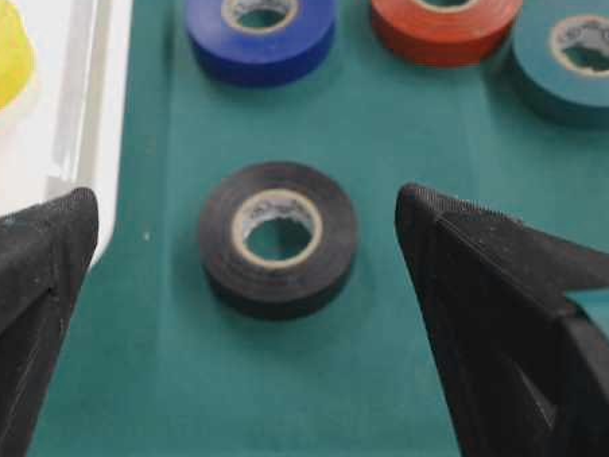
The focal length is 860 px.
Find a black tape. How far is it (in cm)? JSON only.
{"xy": [264, 289], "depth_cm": 33.9}
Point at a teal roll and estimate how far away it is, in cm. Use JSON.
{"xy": [590, 55], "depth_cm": 41.3}
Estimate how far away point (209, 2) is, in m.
0.428
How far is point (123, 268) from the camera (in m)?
0.368
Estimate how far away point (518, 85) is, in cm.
40.0
